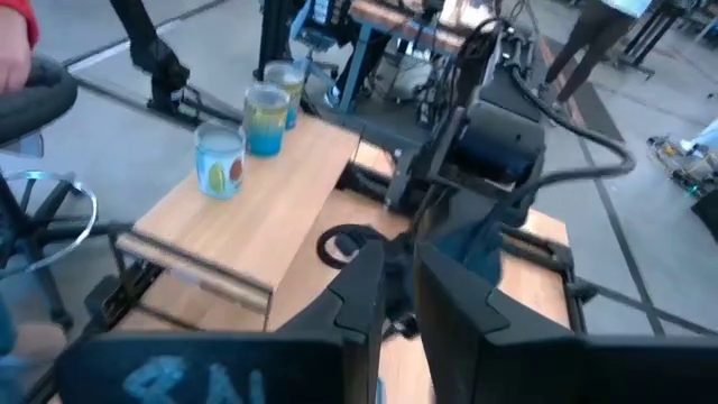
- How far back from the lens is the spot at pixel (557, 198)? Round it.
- 2.59 m.
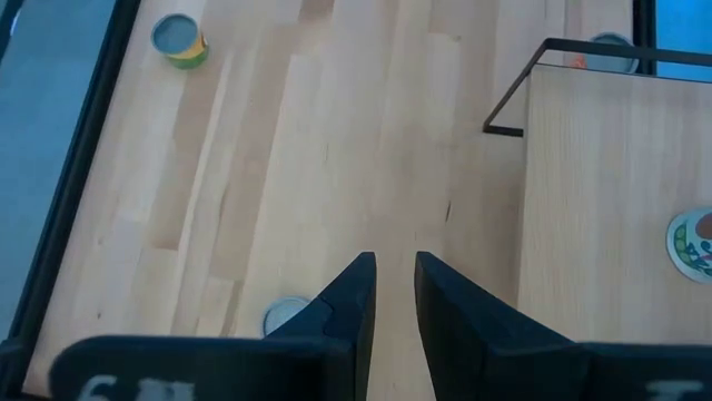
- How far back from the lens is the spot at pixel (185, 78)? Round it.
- 0.51 m.
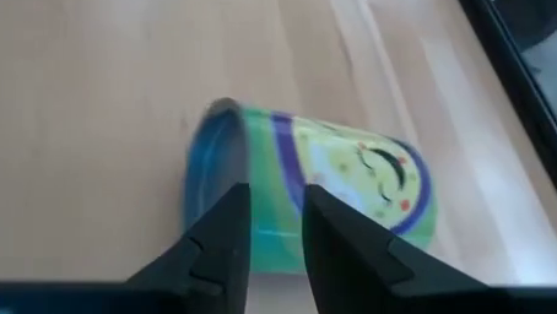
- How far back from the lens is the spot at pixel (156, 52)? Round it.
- 0.20 m.
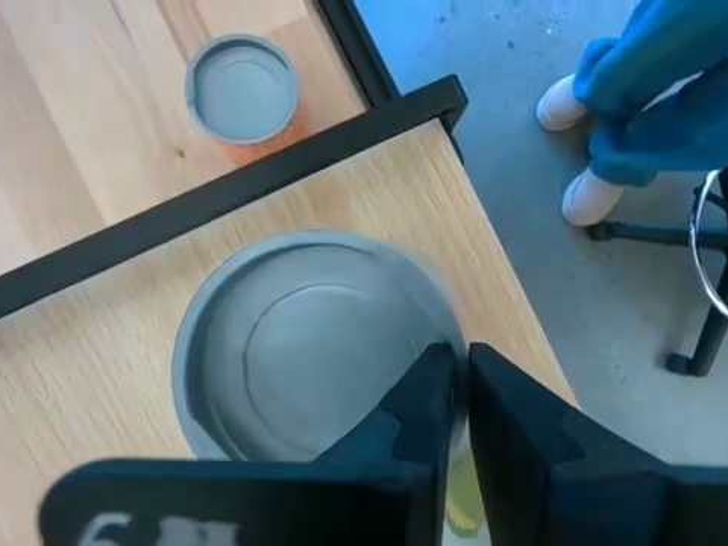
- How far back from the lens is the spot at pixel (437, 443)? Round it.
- 0.06 m.
